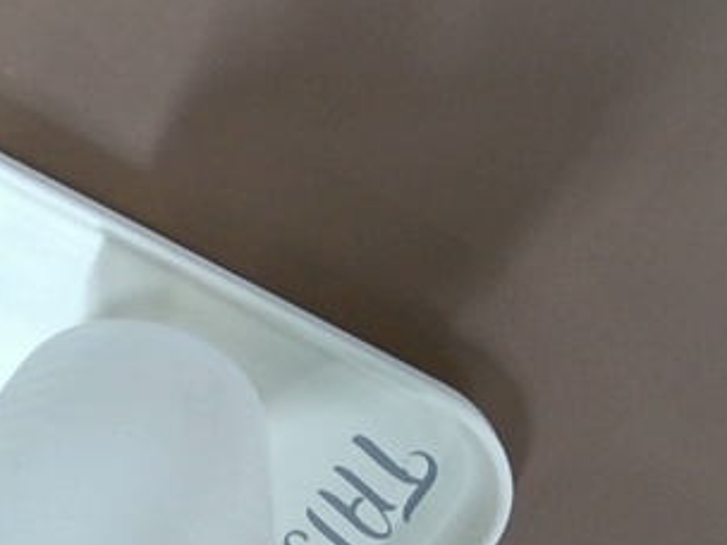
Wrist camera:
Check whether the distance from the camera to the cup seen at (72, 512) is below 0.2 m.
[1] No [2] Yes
[2] Yes
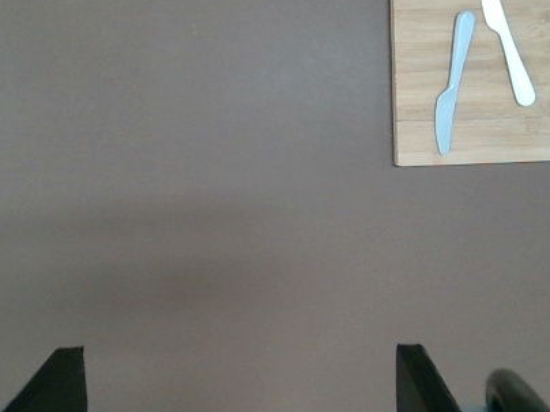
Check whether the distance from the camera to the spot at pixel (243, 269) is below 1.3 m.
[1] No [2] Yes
[2] Yes
